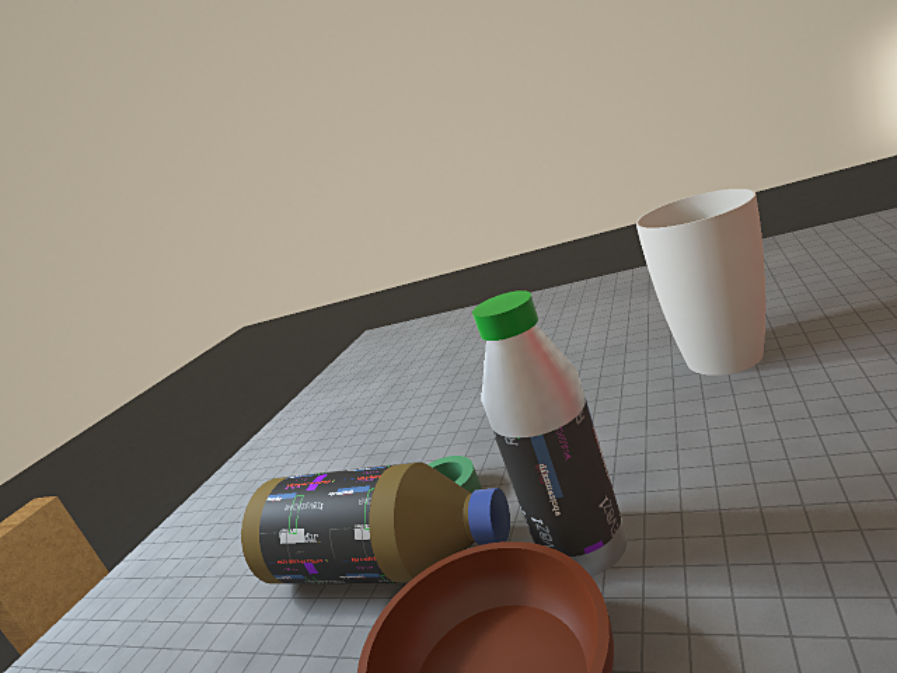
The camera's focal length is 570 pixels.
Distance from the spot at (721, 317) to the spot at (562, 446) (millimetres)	206 millimetres
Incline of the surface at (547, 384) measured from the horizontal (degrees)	67 degrees
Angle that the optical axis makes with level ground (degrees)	18 degrees
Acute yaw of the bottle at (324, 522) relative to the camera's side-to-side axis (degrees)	19 degrees
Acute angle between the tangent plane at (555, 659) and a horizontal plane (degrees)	0 degrees
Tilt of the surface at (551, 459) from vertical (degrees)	0 degrees
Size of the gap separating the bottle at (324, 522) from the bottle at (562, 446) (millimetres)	10 millimetres
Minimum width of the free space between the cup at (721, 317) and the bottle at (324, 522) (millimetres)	202 millimetres
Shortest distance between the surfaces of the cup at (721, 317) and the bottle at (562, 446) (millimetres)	156 millimetres
